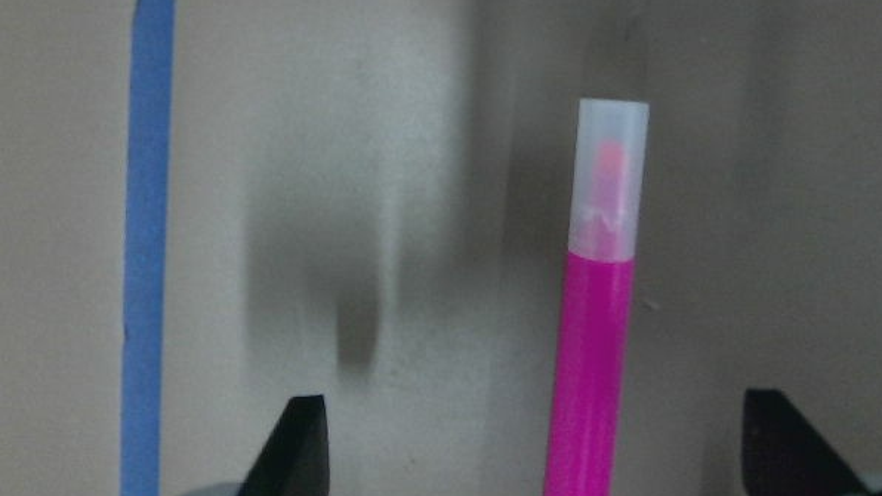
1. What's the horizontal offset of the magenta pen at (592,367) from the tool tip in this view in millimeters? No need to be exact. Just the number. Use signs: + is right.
+14
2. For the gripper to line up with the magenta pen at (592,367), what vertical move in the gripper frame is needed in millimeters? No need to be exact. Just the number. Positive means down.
-9
